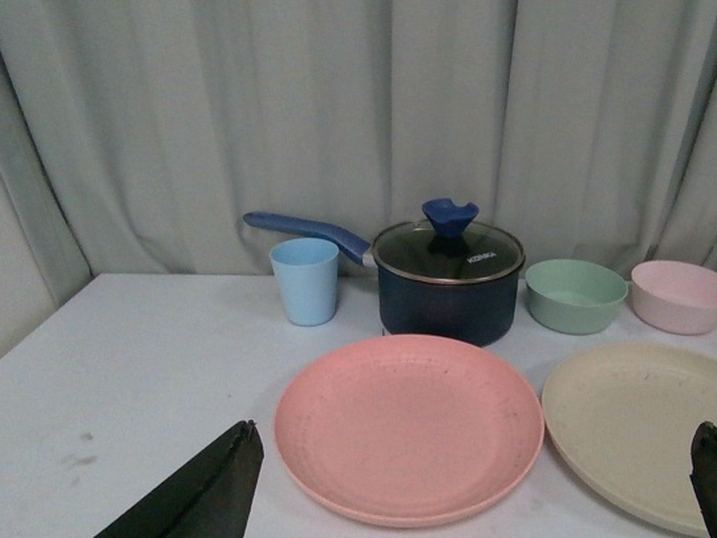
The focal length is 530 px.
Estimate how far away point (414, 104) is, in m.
0.568
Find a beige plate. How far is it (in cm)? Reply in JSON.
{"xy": [627, 405], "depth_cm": 49.6}
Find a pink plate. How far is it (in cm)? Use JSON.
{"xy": [406, 432], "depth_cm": 46.5}
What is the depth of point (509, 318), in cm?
59.7
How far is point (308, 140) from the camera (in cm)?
59.1
